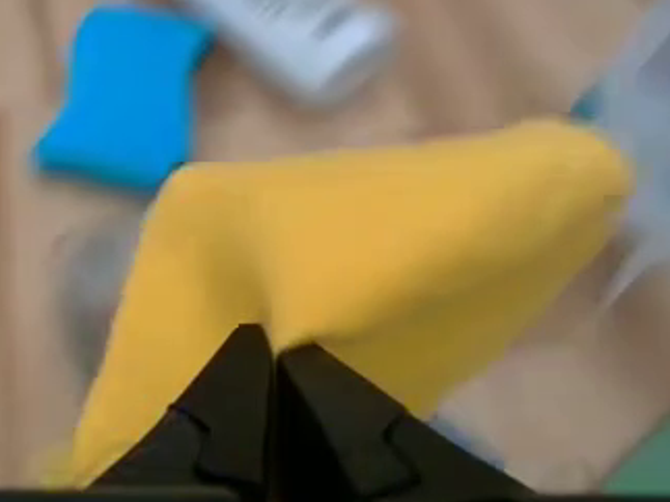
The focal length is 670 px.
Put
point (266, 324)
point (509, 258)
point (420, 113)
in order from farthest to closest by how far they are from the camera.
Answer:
point (420, 113) > point (509, 258) > point (266, 324)

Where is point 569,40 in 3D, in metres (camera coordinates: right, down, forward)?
(0.132, -0.122, 0.418)

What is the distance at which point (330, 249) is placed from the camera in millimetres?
114

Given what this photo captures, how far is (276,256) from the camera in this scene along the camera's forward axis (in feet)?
0.37

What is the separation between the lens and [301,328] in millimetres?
102

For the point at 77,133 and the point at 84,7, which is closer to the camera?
the point at 77,133

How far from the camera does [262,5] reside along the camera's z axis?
342 mm

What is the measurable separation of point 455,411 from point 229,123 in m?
0.17

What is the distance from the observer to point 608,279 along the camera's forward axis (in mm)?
342

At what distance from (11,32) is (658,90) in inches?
12.45

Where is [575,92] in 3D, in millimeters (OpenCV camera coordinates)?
(129, -87, 399)

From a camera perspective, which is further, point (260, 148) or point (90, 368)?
point (260, 148)

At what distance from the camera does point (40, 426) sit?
25.2cm

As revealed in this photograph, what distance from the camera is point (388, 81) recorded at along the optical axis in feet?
1.24

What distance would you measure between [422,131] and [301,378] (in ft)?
0.96

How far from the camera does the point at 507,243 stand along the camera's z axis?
0.429 ft

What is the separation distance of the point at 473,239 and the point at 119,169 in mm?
213

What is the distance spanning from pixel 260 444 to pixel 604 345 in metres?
0.29

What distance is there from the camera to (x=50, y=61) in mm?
338

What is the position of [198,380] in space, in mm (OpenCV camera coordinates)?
(-17, 16, 82)

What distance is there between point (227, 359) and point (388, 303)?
33 millimetres

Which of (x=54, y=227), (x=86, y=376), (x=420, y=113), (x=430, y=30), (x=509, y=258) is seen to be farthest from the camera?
(x=430, y=30)

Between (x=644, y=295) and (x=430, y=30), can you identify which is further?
(x=430, y=30)
